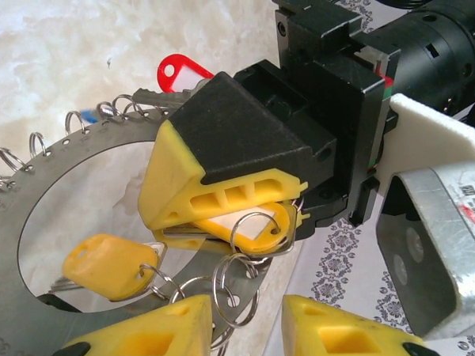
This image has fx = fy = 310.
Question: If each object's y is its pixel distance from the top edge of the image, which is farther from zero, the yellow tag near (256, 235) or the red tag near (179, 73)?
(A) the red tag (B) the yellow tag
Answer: B

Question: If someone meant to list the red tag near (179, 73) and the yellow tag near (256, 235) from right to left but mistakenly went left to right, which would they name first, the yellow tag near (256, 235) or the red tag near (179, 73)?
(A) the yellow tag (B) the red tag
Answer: B

